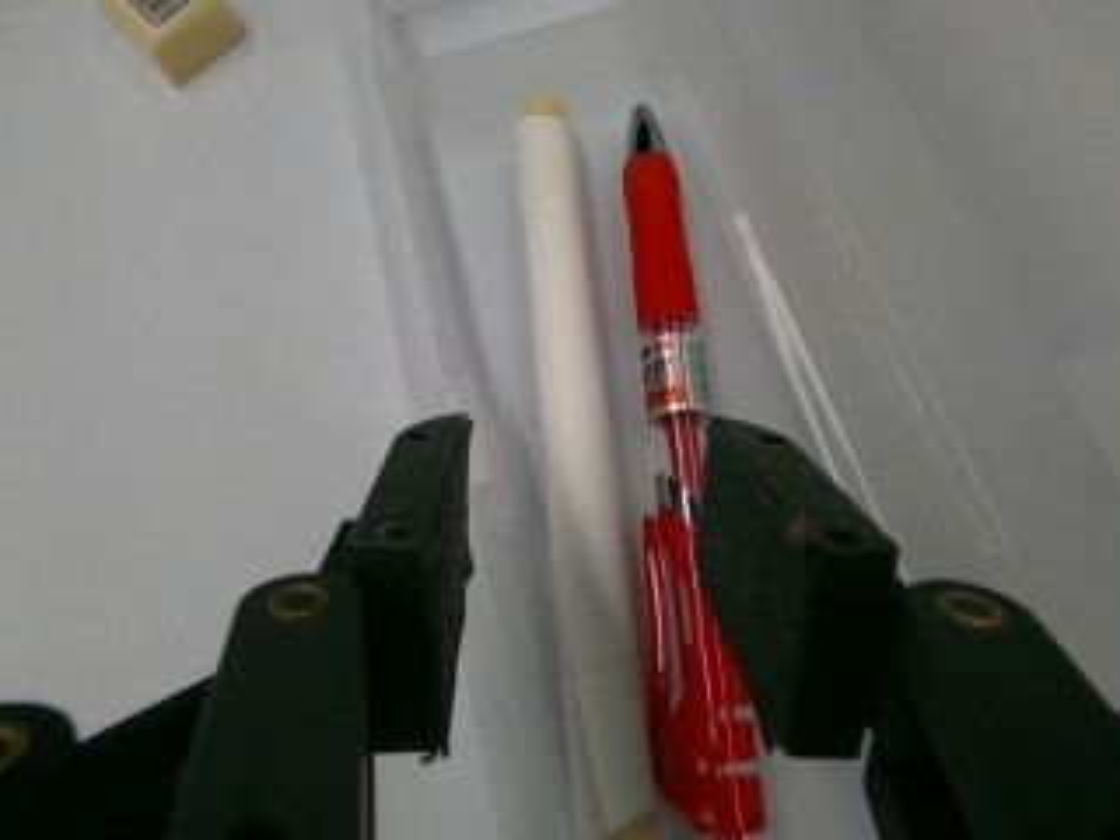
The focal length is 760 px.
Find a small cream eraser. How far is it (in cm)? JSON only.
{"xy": [169, 40], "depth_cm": 18.4}
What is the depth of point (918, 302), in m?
0.147
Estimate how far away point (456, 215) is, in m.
0.168
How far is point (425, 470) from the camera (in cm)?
8.3
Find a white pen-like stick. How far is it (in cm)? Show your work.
Pixel: (589, 547)
Edge pixels: (542, 470), (615, 463)
Size in the image = √((615 − 542)² + (470 − 463)²) = 73 px
Actual size ≈ 1.3 cm
Distance from the camera = focal length × actual size / size in the image = 760 × 1.3 / 73 = 13.5 cm
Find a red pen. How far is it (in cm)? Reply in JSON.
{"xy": [705, 726], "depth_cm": 11.4}
